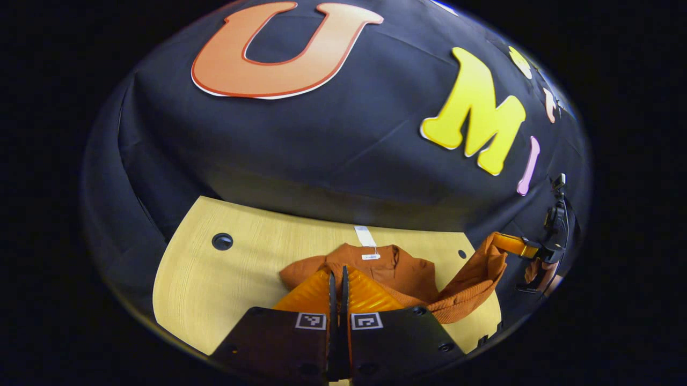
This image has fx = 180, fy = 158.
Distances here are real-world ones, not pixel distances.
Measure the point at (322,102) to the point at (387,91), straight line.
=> Approximately 11.3 centimetres.
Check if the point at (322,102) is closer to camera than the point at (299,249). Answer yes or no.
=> Yes.
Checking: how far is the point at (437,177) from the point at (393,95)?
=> Approximately 24.2 centimetres.
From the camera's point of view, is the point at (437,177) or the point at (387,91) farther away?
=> The point at (437,177).
